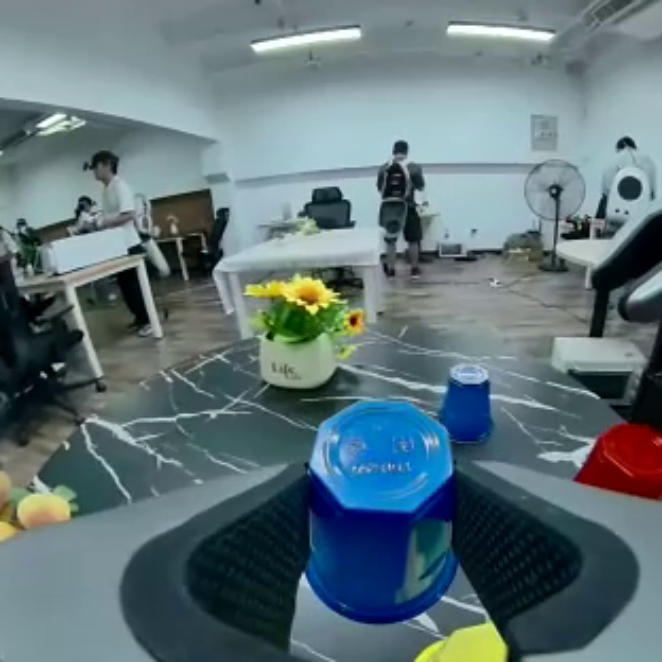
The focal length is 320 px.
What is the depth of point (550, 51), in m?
3.748
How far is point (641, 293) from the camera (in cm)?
17.9
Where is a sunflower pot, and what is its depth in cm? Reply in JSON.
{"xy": [304, 366], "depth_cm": 48.8}
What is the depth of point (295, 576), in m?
0.077
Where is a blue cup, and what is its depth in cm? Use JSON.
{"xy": [380, 501], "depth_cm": 8.3}
